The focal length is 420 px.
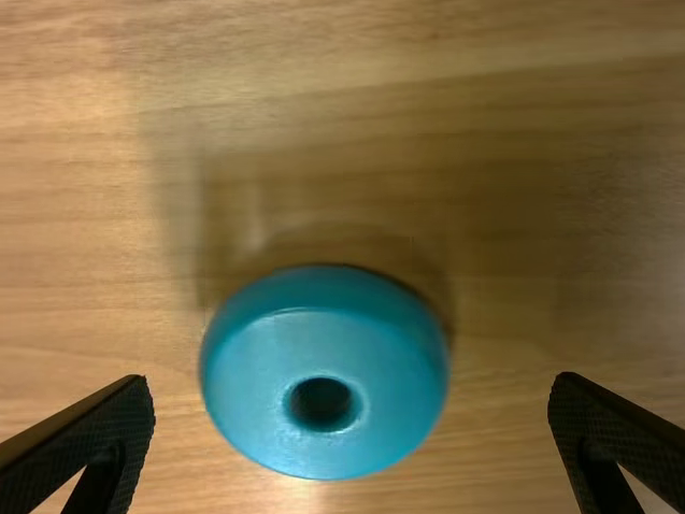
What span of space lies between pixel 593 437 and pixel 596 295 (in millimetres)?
51

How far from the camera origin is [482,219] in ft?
0.327

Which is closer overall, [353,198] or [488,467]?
[353,198]

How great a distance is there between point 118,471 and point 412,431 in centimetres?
6.5

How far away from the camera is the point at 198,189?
9.9cm

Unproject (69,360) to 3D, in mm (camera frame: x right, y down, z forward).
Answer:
(-80, 31, 123)

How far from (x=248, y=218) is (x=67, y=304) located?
59mm

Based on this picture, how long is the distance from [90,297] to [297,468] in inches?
2.83

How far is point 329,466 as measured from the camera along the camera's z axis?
0.362 feet

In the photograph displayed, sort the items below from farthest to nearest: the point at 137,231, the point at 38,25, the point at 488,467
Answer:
the point at 488,467, the point at 137,231, the point at 38,25

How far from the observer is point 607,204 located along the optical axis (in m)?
0.097

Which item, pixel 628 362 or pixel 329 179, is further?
pixel 628 362

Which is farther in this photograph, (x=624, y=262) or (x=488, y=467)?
(x=488, y=467)

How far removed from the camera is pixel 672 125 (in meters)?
0.089

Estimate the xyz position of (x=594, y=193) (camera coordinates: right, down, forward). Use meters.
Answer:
(0.058, -0.015, 0.096)

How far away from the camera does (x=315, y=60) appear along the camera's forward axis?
85 millimetres

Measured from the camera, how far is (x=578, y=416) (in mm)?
72

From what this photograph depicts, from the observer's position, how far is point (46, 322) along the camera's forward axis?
117 mm

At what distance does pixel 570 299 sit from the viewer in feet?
0.357

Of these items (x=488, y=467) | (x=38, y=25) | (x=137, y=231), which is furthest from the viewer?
(x=488, y=467)

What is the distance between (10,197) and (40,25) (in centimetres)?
4.1

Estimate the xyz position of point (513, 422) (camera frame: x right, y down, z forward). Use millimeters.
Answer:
(53, 51, 129)

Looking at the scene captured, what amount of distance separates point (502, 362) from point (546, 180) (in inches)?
2.11
